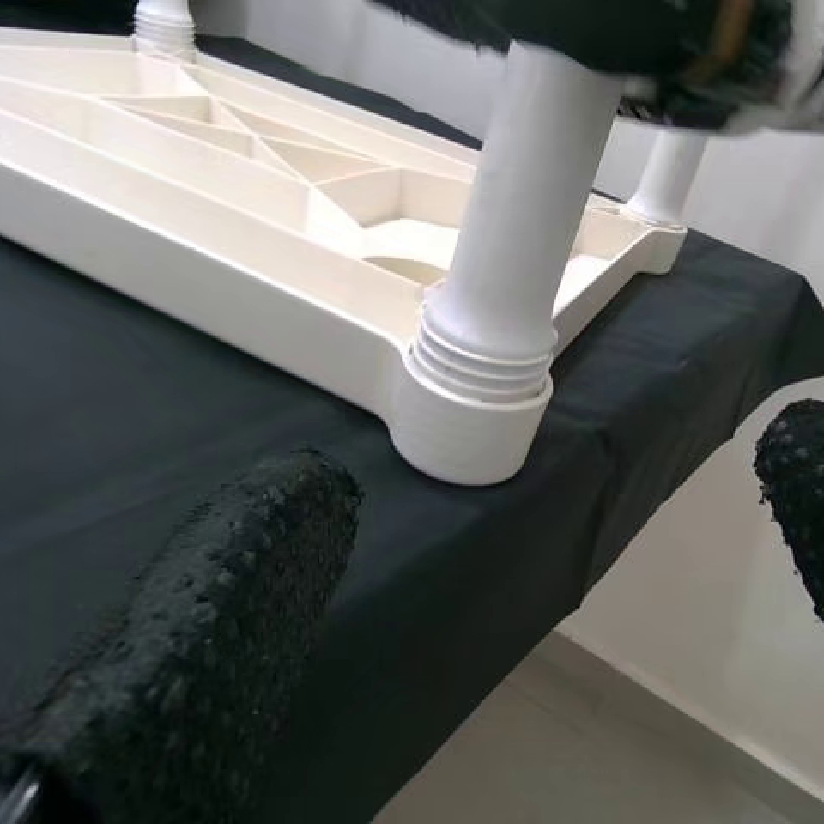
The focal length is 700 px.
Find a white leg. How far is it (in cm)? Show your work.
Location: (472, 395)
Edge pixels: (445, 477), (582, 67)
Size in pixels = √((582 - 445)² + (477 - 67)²) = 432 px
Real size ≈ 16.0 cm
Depth = focal length · real size / size in pixels = 700 · 16.0 / 432 = 25.9 cm
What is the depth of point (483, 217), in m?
0.252
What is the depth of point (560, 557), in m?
0.347
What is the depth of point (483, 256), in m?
0.256
